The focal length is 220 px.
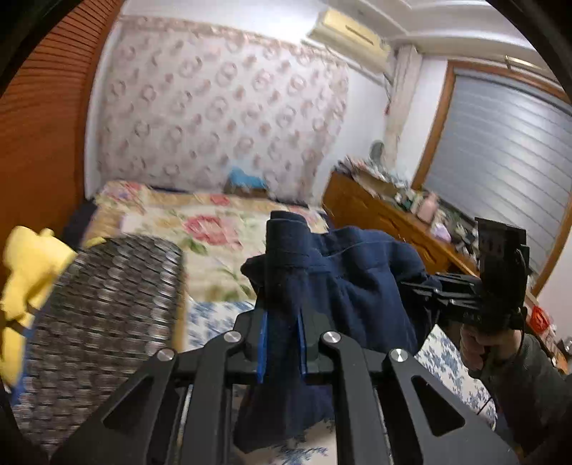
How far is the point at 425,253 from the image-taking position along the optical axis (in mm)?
1247

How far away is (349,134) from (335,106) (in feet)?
1.162

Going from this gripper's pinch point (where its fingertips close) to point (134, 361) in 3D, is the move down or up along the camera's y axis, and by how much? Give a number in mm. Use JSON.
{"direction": "down", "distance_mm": 68}

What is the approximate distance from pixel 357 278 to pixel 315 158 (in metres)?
2.079

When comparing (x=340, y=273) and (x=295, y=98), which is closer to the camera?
(x=340, y=273)

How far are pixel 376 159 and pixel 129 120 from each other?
2402 mm

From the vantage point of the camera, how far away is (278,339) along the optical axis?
99 mm

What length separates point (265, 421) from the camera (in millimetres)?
94

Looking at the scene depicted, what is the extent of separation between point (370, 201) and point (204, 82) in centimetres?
171.4

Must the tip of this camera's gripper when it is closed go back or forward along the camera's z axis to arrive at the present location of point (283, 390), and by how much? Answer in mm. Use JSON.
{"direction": "back", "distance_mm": 35}

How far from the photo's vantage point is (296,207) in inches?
60.96

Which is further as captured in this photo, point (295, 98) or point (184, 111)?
point (295, 98)

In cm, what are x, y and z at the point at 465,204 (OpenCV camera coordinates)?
(147.3, -27.9, 132.5)

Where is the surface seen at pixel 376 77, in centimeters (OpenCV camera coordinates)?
(100.3, -173.5, 174.7)

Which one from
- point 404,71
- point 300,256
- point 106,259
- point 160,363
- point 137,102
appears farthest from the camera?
point 404,71

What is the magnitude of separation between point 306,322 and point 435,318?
212 millimetres

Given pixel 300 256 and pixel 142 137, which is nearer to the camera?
pixel 300 256

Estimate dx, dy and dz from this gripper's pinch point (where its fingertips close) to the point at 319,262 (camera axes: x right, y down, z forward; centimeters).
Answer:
(2.5, -1.8, 2.1)

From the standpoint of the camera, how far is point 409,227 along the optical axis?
138.0 cm

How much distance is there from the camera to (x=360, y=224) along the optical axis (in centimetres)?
183.5

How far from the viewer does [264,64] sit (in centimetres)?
143.1

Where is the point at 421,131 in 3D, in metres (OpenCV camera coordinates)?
(1.301, -1.016, 1.608)

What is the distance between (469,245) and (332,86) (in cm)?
179.0

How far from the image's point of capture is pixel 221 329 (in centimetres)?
27.2

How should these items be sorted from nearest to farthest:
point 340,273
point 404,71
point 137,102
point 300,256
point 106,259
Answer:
point 300,256
point 340,273
point 106,259
point 137,102
point 404,71

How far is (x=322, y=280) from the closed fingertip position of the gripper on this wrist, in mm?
32

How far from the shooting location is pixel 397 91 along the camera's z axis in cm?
161.9
